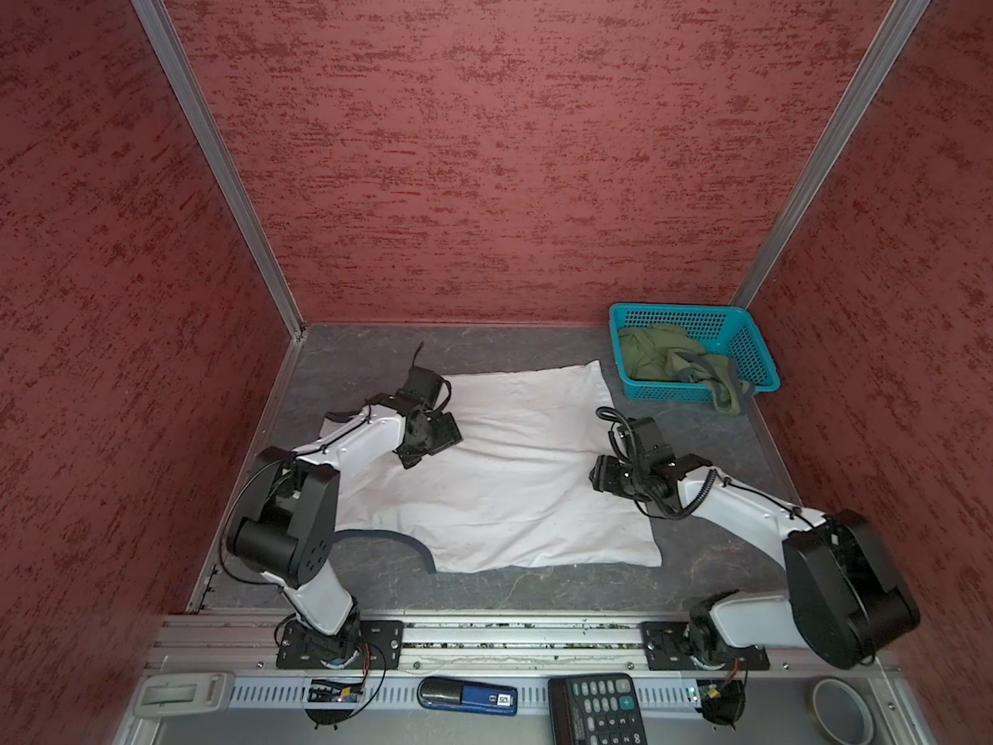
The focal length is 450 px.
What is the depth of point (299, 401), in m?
1.082
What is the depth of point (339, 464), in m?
0.510
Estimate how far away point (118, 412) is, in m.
0.678
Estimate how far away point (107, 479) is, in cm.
65.3
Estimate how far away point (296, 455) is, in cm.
50.5
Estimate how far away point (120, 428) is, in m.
0.679
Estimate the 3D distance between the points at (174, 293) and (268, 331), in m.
0.346
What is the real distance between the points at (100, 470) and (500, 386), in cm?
75.4
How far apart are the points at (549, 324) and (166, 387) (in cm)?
89.4
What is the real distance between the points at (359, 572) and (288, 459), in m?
0.432
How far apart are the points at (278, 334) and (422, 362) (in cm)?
40.0
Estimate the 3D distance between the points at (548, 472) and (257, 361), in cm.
73.9
